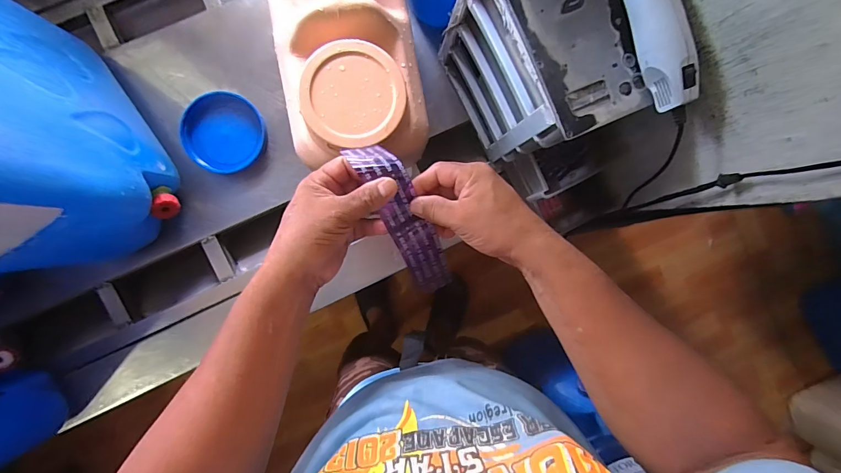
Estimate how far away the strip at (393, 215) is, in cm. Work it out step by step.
Edge pixels: (363, 147), (445, 285)
Physical size ≈ 15.7 cm
Apparent size = √((445 - 363)² + (285 - 147)²) = 161 px
Focal length ≈ 380 px
Depth = focal length · physical size / apparent size = 380 · 15.7 / 161 = 37.1 cm
